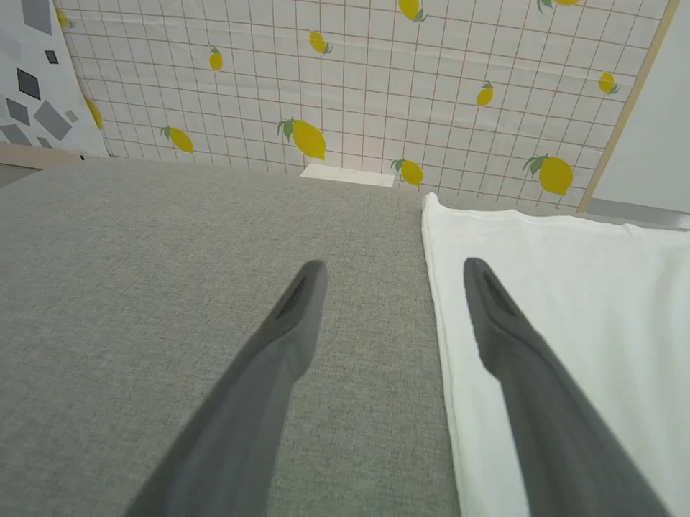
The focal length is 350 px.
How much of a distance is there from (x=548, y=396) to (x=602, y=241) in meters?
0.286

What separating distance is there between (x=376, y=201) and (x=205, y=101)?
0.721m

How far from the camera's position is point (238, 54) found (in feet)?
2.538

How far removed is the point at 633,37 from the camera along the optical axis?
0.575 meters

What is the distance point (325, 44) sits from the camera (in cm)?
71.9

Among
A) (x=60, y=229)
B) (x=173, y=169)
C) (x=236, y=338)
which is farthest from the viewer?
(x=173, y=169)

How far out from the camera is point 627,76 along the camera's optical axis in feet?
2.020

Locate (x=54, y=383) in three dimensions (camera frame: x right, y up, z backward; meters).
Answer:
(-0.141, -0.061, -0.181)

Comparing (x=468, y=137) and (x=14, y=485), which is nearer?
(x=14, y=485)

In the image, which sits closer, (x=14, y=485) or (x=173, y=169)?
(x=14, y=485)

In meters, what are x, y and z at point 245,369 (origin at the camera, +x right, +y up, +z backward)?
(-0.021, -0.023, -0.077)

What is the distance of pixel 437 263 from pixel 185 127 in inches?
34.83

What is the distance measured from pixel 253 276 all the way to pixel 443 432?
0.149m

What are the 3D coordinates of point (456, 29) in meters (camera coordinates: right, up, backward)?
(0.215, 0.447, -0.644)

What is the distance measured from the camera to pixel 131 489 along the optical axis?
0.478ft

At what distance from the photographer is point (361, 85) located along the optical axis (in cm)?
75.2

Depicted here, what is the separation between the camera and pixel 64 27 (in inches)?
32.21

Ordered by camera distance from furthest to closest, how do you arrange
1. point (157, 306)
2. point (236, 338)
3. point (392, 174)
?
point (392, 174), point (157, 306), point (236, 338)

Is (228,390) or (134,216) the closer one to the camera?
(228,390)

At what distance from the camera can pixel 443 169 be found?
826 millimetres

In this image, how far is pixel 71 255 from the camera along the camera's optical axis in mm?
260

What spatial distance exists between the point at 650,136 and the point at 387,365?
105.7 cm

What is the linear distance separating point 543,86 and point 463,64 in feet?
0.561
